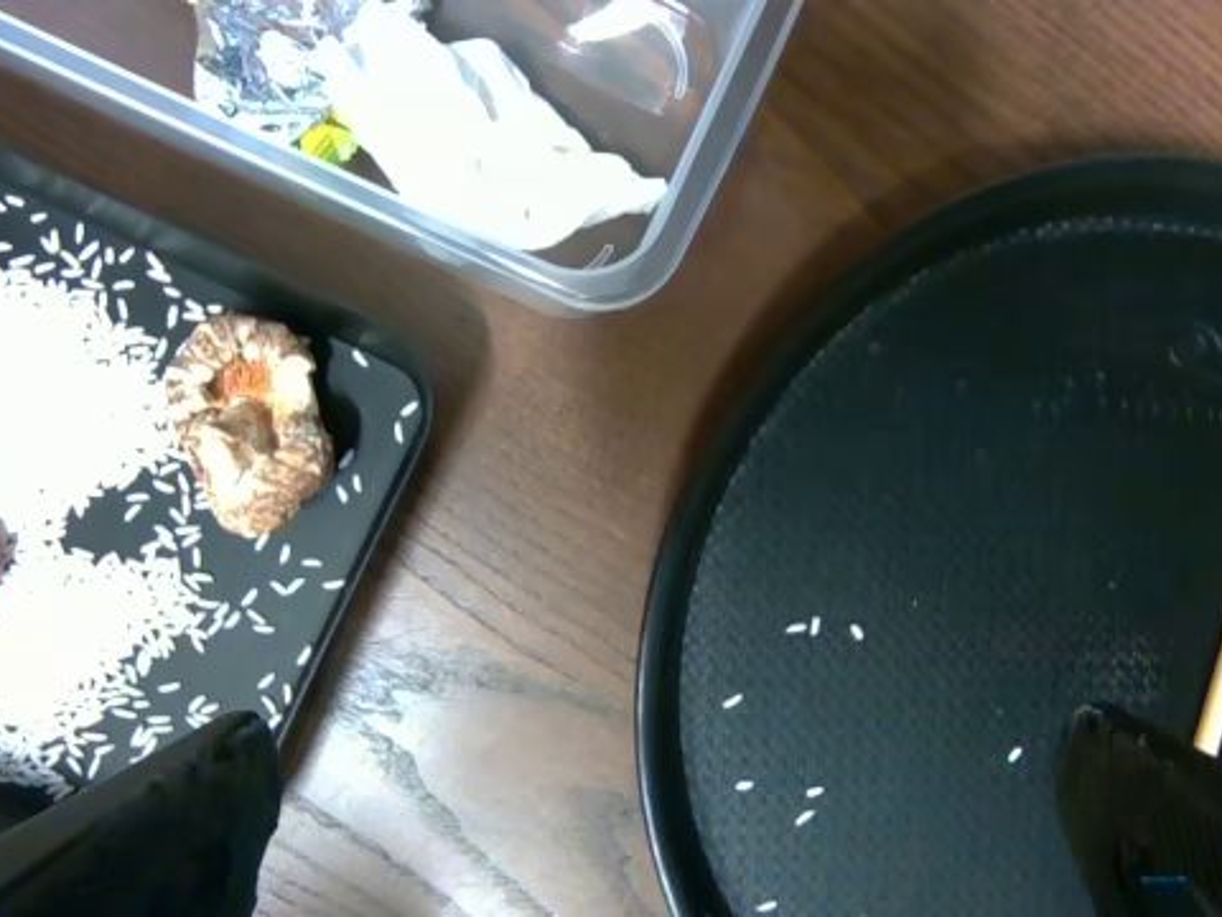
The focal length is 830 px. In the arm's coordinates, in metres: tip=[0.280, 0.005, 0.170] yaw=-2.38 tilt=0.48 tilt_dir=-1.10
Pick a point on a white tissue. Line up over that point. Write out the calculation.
White tissue: at (487, 161)
Where the gripper would land: (588, 564)
Offset right in the picture ≈ -0.032 m
Offset up in the picture ≈ 0.123 m
Picture right, in the arm's axes = (cos(yaw), sin(yaw)) = (cos(-2.38), sin(-2.38)) = (-0.724, -0.690)
Picture up, in the arm's axes = (-sin(yaw), cos(yaw)) = (0.690, -0.724)
Move = offset right · picture right + offset up · picture up = -0.032 · (-0.724, -0.690) + 0.123 · (0.690, -0.724) = (0.108, -0.067) m
New position = tip + move = (0.280, 0.005) + (0.108, -0.067) = (0.388, -0.062) m
Distance to move = √(0.108² + (-0.067)²) = 0.127 m
Lined up to begin with (within 0.02 m)? 0.127 ≥ 0.02, so no
